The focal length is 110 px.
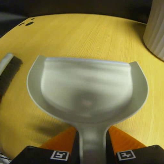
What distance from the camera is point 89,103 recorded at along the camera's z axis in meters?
0.164

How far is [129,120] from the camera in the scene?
0.466ft

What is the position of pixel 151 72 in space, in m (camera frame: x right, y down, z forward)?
(0.145, -0.023, 0.180)

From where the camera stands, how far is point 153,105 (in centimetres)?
14.7

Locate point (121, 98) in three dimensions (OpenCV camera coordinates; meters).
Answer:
(0.065, 0.031, 0.161)

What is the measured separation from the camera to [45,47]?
9.61 inches

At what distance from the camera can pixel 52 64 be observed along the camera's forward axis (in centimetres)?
19.7

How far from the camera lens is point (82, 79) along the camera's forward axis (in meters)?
0.183

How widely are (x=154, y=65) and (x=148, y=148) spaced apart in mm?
201

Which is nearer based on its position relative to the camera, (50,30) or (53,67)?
(53,67)

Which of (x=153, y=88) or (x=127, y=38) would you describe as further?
(x=127, y=38)

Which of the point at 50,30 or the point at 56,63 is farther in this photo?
the point at 50,30

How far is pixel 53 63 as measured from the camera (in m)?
0.197

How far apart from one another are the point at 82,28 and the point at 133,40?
0.155 m

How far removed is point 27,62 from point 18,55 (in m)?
0.060

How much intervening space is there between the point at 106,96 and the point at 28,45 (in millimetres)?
266

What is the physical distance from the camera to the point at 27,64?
0.222 metres
